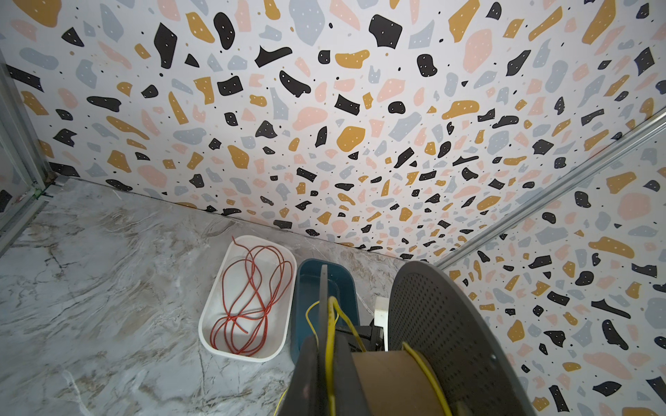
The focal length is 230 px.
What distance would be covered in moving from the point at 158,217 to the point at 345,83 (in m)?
0.502

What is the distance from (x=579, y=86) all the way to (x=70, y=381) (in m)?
1.038

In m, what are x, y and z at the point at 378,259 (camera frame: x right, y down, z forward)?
(0.179, 0.134, 0.833)

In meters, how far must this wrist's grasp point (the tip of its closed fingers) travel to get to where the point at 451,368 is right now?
0.059

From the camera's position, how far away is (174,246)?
1.739 ft

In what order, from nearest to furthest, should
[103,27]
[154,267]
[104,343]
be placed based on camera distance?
[103,27]
[104,343]
[154,267]

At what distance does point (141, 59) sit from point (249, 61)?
16.8 cm

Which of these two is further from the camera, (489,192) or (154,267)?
(489,192)

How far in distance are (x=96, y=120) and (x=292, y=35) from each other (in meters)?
0.394

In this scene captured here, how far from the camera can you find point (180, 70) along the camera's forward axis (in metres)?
0.391

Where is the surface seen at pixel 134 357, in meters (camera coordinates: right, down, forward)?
(-0.332, 0.220, 0.399)

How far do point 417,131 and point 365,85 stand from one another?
16.1cm

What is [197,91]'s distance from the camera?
417mm

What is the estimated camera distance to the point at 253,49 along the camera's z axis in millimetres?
380

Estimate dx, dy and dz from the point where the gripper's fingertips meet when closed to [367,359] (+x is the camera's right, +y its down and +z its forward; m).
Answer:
(0.023, 0.023, 0.039)

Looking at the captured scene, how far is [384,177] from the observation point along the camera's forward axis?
613 mm

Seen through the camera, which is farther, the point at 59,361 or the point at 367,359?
the point at 59,361

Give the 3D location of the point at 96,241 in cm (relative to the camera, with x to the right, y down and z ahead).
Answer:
(-46.3, 4.0, 46.5)

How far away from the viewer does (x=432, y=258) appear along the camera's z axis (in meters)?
0.949

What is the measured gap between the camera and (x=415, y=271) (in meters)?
0.146

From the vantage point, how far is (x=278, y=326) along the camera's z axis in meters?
0.514

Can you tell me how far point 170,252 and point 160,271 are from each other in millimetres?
45

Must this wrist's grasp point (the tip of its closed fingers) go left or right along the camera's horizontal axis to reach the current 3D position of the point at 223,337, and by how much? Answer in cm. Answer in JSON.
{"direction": "left", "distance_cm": 21.1}

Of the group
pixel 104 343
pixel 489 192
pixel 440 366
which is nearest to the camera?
pixel 440 366

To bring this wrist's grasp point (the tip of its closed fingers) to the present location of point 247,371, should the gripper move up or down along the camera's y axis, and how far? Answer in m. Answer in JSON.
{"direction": "down", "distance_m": 0.230}

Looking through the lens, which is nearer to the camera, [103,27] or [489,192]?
[103,27]

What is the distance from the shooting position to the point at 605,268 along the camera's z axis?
58.9 centimetres
